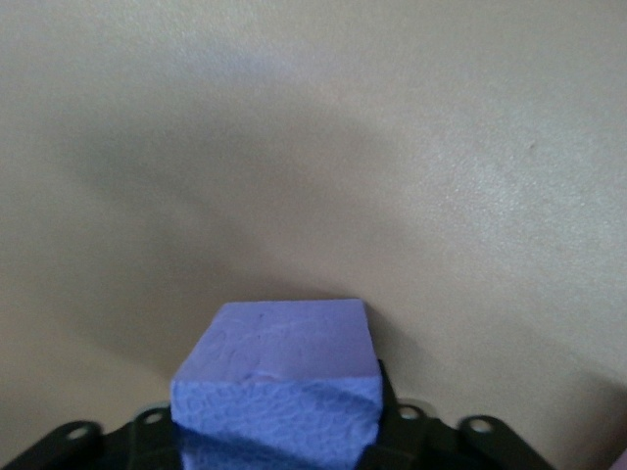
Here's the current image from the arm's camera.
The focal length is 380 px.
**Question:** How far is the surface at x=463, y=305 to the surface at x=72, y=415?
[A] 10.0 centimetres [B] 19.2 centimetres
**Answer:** B

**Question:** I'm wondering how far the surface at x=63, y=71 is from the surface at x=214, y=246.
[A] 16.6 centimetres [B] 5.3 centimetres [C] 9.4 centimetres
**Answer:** C

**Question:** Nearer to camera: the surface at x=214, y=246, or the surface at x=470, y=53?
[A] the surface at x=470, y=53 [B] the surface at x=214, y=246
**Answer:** A

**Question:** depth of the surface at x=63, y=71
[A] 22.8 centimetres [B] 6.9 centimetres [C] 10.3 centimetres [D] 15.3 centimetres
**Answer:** D

